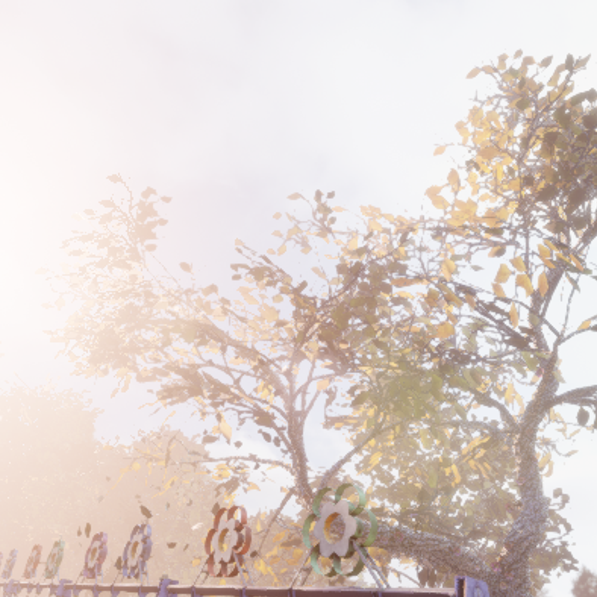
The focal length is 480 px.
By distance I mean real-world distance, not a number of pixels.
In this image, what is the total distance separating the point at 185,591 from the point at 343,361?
41.2ft

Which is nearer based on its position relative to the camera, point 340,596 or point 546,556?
point 340,596

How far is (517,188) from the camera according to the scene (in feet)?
96.0

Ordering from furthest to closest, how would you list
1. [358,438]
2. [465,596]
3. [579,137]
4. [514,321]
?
[358,438] → [579,137] → [514,321] → [465,596]

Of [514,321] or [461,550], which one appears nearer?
[514,321]

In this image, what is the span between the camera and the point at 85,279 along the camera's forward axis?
2552 centimetres

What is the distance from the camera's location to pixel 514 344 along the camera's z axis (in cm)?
1995

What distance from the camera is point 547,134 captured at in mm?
24345

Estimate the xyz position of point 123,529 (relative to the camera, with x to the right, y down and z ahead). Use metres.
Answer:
(-21.17, 27.99, 53.60)

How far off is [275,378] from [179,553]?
37.9 m

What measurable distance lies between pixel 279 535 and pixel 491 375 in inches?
584

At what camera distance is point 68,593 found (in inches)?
464

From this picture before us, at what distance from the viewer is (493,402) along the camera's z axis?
2278cm

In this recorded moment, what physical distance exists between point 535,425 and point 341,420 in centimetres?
3092

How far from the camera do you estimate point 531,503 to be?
2042 cm

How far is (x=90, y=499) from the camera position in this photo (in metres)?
68.3

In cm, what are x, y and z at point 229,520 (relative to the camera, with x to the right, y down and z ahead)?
(-117, 374, 770)

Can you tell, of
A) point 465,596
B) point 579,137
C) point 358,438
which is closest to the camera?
point 465,596

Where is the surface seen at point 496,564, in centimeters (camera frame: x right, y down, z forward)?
(744, 1027, 1884)

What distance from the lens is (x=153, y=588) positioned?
27.7ft

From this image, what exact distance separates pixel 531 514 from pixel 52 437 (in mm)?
70942

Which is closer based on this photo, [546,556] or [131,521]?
[546,556]

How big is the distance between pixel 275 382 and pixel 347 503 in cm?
2158
